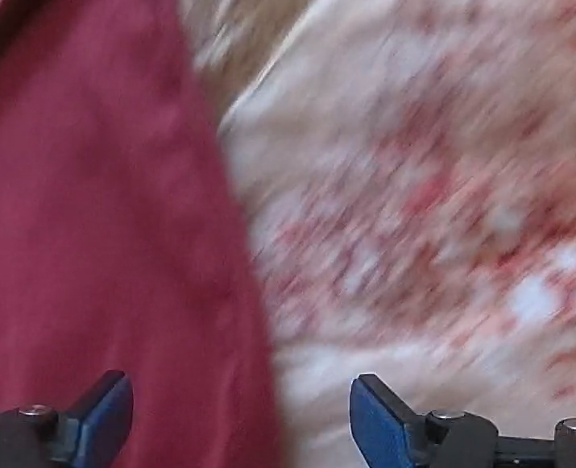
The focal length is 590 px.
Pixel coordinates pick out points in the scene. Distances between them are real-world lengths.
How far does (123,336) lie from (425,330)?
124 mm

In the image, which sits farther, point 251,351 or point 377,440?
point 251,351

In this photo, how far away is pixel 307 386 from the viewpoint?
19.1cm

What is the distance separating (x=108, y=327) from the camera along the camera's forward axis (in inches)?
9.61

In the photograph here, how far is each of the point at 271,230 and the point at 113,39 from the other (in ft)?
0.452

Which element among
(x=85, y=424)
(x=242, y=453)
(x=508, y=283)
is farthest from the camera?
(x=242, y=453)

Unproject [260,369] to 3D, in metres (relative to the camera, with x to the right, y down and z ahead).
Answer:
(-0.009, 0.045, 0.199)

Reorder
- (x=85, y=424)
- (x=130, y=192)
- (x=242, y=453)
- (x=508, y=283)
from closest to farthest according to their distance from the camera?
(x=85, y=424) → (x=508, y=283) → (x=242, y=453) → (x=130, y=192)

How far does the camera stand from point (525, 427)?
0.154 meters

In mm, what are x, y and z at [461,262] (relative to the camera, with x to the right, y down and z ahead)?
(50, 8, 172)

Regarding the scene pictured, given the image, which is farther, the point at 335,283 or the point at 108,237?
the point at 108,237

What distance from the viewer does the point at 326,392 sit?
187 mm

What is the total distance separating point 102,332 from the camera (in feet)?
0.804

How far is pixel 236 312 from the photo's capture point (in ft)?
0.683

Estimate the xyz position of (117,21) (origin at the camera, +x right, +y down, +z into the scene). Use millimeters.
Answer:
(-81, -104, 277)

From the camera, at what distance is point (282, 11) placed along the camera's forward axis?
224 mm

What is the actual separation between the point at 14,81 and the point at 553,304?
306 millimetres

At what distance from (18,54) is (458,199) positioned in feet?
0.894

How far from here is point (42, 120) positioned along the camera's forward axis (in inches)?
11.95

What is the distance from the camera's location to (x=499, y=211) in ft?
0.555

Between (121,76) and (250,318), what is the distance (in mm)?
136

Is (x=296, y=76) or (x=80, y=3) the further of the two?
(x=80, y=3)
